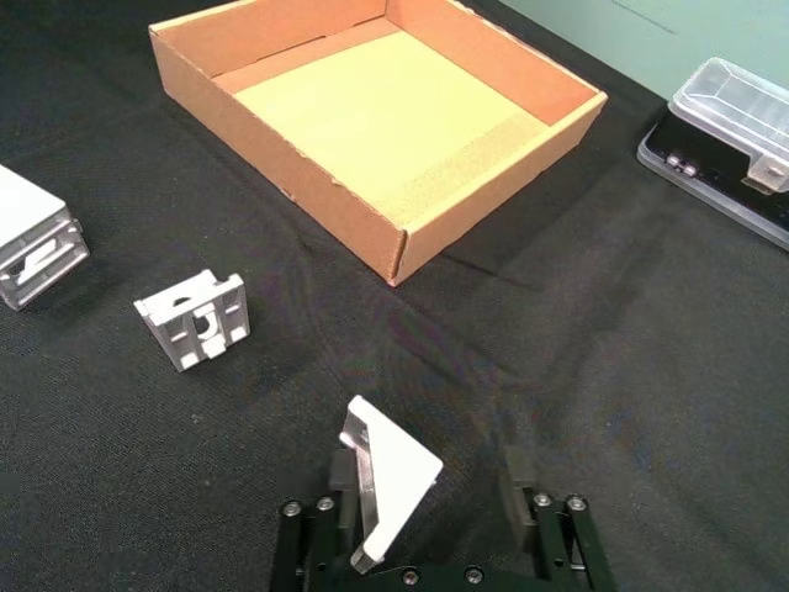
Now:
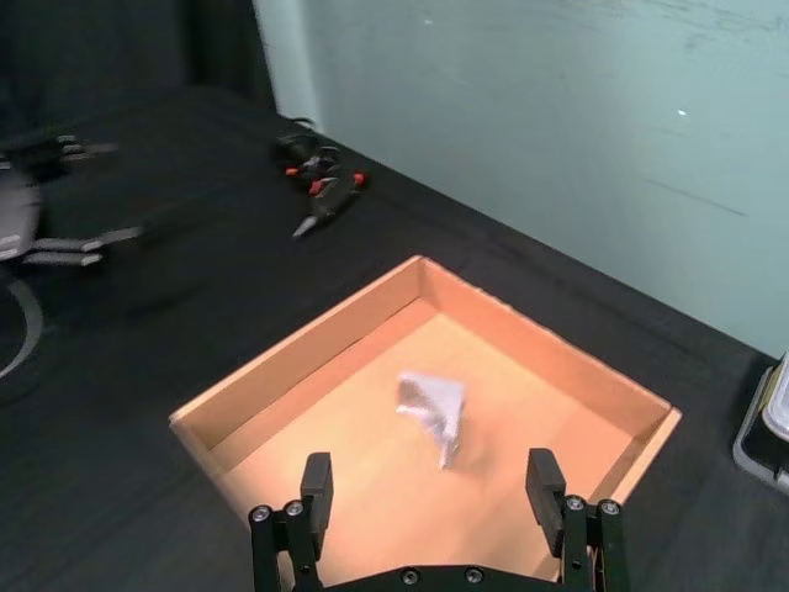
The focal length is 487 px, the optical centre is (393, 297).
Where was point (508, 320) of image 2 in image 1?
[470, 24]
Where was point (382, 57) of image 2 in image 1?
out of view
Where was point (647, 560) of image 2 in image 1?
[562, 202]
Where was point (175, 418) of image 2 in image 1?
[153, 31]
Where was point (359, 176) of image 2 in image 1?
out of view
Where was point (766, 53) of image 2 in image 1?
out of view
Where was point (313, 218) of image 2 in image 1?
out of view
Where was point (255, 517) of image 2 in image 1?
on the gripper
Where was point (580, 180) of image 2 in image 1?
out of view
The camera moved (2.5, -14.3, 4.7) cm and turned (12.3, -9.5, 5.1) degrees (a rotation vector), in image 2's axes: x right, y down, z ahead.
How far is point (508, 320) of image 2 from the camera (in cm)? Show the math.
Same point in image 1: (470, 24)
Lens distortion: small
With the camera's turn undone = (470, 24) rotated by (-12.3, 9.5, -5.1) degrees = (526, 133)
Disparity in y = 133 - 320 = -187 px
Pixels from centre = 133 - 297 = -164 px
Depth = (focal length * move down - pixels from centre * move ahead) / disparity = (487 * (-14.3) - (-164) * 4.7) / (-187) = (-6964.1 - (-770.8)) / (-187) = -6193.3 / (-187) = 33.1 cm
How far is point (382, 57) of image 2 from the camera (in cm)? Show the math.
Same point in image 1: out of view, so can't triangulate
Estimated depth ~ 85.1 cm
